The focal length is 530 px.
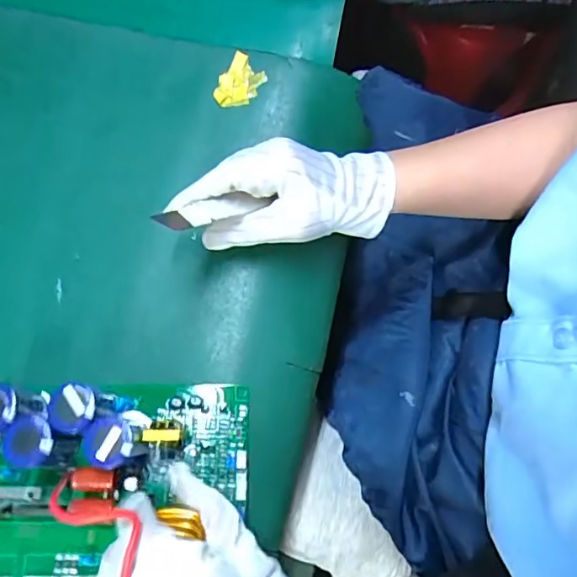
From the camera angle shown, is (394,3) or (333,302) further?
(394,3)

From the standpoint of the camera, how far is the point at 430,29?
2.692 feet

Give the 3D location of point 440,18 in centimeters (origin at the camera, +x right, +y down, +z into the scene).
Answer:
(23.8, -42.4, 80.1)

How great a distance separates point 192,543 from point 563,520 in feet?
0.627

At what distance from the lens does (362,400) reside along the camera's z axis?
0.483 m

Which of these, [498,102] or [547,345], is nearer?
[547,345]

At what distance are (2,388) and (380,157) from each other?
0.306m

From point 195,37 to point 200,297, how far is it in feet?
0.779

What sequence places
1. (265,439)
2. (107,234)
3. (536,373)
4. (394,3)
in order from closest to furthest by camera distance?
1. (536,373)
2. (265,439)
3. (107,234)
4. (394,3)

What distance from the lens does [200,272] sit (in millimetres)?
405

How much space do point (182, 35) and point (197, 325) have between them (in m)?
0.260

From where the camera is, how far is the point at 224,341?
39.0 centimetres

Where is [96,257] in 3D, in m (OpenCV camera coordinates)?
(-0.151, -0.025, 0.410)

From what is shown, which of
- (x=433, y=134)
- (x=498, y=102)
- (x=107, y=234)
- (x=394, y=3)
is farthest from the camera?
(x=498, y=102)

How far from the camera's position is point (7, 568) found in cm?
34.7

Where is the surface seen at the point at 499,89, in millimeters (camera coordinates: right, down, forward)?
(435, -412, 1075)

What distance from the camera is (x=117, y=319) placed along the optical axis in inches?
15.56

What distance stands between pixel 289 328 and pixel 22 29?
0.355 m

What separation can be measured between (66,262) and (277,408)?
0.647ft

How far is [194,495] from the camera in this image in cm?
33.1

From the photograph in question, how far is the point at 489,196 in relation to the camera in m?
0.412

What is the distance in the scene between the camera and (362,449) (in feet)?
1.518

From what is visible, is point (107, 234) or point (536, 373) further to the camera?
point (107, 234)
